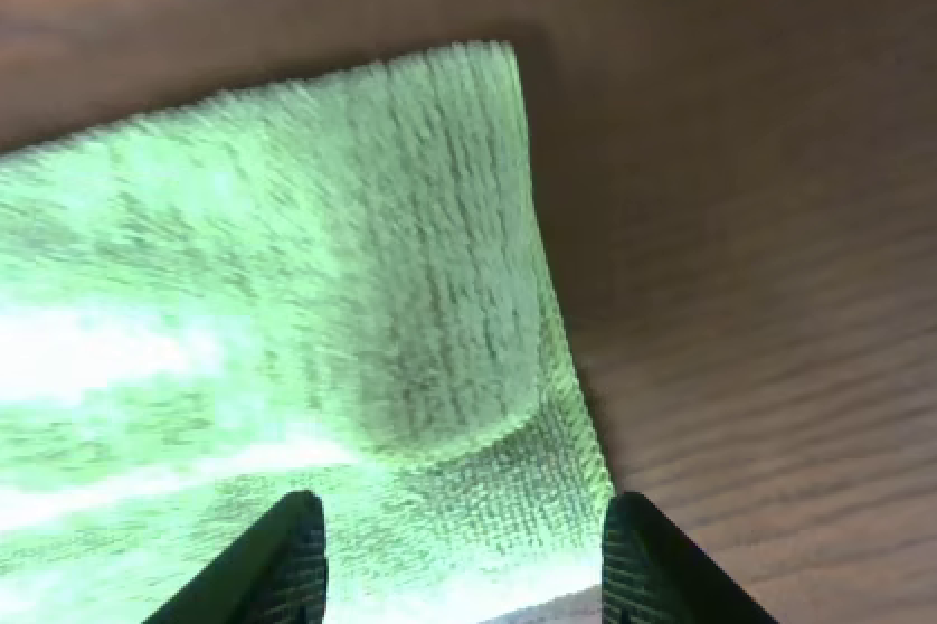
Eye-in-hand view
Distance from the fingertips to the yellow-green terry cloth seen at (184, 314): 3.2 inches.
